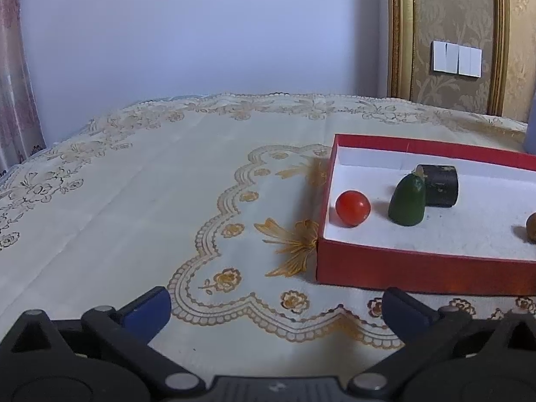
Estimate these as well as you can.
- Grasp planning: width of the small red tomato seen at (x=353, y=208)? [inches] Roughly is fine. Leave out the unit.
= 1
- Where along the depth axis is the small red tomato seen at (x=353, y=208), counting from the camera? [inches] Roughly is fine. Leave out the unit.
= 9
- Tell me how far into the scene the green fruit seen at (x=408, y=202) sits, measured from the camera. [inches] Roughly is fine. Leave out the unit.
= 9
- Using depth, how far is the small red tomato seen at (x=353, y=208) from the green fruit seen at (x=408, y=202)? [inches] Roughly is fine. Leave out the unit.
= 2
